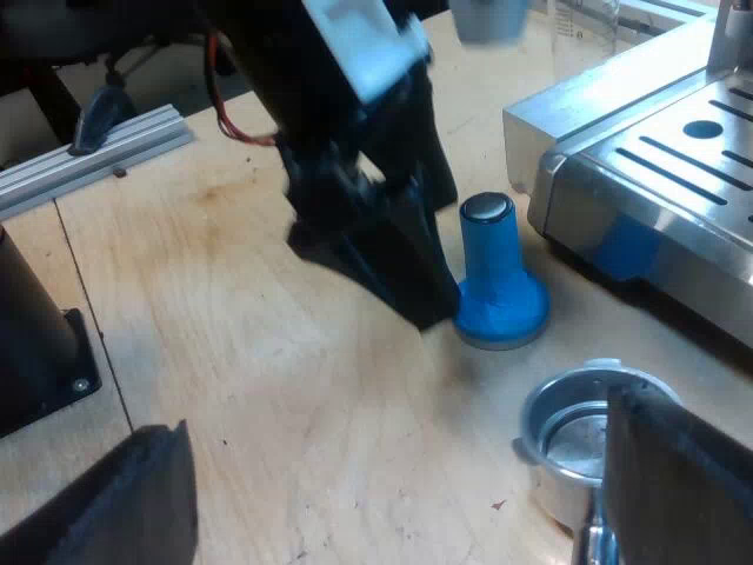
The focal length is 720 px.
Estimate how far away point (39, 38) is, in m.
1.023
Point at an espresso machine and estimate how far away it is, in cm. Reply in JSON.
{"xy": [659, 165], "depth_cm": 34.6}
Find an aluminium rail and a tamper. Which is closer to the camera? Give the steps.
Aluminium rail: at (141, 138), depth ≈ 57.2 cm
Tamper: at (500, 277), depth ≈ 33.8 cm
Compare the depths: 33.8 < 57.2
Closer to the camera: tamper
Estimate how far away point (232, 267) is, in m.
0.450
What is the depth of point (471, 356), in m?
0.355
